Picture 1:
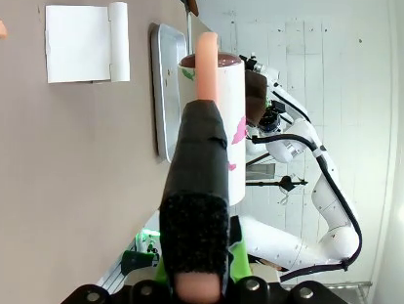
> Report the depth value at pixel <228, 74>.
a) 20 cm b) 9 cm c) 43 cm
a
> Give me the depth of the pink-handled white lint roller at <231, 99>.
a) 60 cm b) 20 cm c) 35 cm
b
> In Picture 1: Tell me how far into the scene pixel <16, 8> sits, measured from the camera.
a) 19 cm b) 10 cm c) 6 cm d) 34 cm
d
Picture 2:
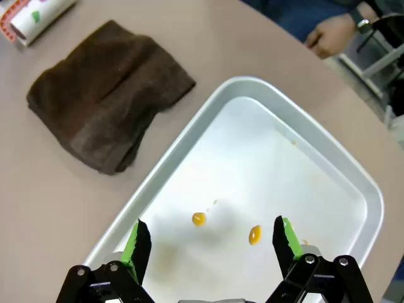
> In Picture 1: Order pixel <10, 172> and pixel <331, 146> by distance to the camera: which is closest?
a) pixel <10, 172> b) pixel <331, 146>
a
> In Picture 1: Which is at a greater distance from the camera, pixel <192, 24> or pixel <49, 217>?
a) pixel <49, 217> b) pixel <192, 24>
b
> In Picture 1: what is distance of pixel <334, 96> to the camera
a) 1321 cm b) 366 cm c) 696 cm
b
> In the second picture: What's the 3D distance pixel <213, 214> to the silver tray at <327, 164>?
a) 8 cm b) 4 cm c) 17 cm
c
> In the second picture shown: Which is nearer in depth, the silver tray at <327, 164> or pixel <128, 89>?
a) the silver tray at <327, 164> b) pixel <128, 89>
b
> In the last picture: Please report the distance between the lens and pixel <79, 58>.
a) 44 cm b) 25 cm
b
